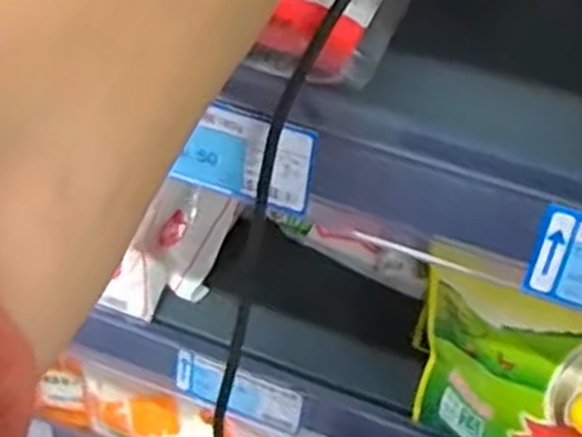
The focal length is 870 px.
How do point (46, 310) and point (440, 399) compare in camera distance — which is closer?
point (46, 310)

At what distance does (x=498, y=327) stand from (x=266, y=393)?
0.556ft

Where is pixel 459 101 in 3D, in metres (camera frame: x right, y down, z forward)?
(0.065, -0.045, 0.336)

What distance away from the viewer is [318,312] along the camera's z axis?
558 millimetres

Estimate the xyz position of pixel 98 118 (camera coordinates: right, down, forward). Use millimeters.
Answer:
(-44, -23, 204)

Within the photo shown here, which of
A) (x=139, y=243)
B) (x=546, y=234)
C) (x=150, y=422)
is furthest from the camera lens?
(x=150, y=422)

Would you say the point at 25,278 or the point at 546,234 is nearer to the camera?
the point at 25,278

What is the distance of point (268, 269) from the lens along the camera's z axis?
1.823 ft

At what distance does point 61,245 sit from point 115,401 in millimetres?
497

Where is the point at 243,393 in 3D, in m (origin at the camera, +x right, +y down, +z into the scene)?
(-0.028, 0.105, 0.523)

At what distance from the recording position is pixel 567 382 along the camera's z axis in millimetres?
398

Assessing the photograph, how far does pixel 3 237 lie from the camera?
19.0 cm

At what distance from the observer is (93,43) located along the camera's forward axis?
200 millimetres

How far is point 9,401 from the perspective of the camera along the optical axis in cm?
19.0

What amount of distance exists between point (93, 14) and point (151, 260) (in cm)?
34.5

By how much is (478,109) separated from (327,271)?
24.2cm

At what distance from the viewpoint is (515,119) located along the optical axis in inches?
13.08

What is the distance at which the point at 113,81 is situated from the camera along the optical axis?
20.5 cm

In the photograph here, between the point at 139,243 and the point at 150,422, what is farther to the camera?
the point at 150,422

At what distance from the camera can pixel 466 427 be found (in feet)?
1.460

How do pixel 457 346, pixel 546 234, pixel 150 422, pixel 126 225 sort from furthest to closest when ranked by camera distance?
pixel 150 422, pixel 457 346, pixel 546 234, pixel 126 225

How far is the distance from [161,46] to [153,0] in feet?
0.036

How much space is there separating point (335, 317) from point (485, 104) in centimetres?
25.1
